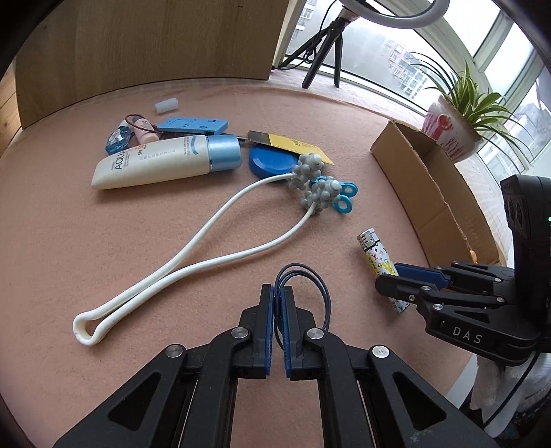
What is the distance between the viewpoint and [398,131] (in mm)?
227

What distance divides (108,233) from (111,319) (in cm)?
7.2

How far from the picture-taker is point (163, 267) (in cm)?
12.5

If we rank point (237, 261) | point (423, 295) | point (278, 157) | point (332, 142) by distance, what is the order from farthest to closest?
point (332, 142) → point (278, 157) → point (237, 261) → point (423, 295)

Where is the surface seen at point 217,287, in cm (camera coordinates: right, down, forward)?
(-4.1, 3.7, 14.2)

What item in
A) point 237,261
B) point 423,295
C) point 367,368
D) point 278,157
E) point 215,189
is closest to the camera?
point 367,368

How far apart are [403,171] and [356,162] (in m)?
0.067

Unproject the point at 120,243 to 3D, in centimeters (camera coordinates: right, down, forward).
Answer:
(-12.2, 0.7, 13.3)

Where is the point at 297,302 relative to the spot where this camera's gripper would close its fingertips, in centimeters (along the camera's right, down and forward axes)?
(1.5, 1.6, 2.2)

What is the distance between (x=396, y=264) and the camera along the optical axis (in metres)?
0.173

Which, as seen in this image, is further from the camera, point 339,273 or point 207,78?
point 207,78

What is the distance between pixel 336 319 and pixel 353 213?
112 mm

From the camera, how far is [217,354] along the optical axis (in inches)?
2.55

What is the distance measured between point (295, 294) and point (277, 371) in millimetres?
59

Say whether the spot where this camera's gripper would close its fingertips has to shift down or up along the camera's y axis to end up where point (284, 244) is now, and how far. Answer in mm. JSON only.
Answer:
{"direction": "up", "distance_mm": 27}

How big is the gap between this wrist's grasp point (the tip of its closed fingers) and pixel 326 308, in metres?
0.050

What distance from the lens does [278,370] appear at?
0.125 m

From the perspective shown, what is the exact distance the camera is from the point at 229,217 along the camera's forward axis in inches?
6.71

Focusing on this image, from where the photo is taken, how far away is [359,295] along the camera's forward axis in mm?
170

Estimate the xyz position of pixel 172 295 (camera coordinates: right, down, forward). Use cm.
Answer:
(-7.2, 4.2, 13.0)

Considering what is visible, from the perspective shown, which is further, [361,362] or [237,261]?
[237,261]

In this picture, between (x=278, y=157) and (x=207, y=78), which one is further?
(x=207, y=78)

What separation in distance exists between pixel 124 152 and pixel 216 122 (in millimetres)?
104

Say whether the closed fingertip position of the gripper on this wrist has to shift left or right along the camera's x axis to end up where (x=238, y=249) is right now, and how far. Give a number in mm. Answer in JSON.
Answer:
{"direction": "left", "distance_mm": 29}

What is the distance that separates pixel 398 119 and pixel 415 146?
0.263 meters

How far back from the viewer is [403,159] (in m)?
0.231

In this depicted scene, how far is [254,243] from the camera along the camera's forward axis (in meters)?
0.166
